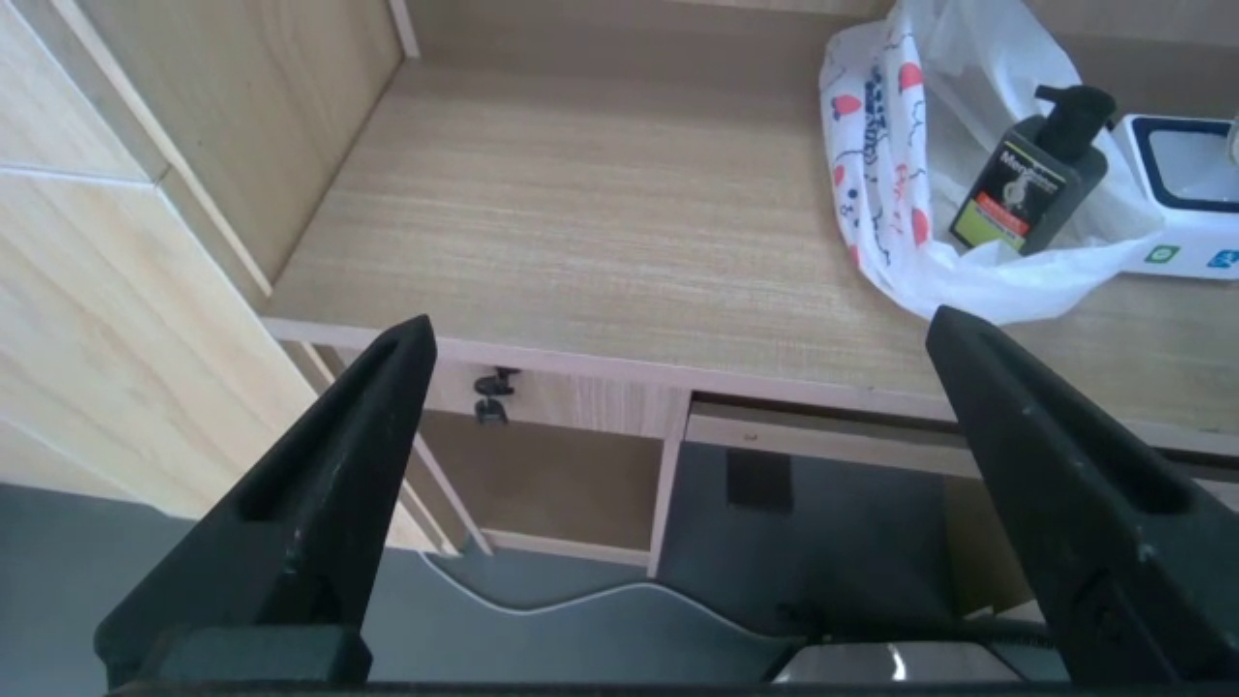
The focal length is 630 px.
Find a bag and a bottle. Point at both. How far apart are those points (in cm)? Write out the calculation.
Bag: pixel (957, 68), depth: about 56.0 cm
Bottle: pixel (1042, 171), depth: about 42.4 cm
Offset in the image plane: about 13.4 cm
Depth offset = 56.0 - 42.4 = 13.6 cm
Straight-line distance = sqrt(offset in the image plane^2 + depth offset^2) = sqrt(13.4^2 + 13.6^2) = 19.1 cm
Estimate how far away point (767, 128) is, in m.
0.589
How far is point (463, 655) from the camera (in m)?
0.989
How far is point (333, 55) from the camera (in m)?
0.522
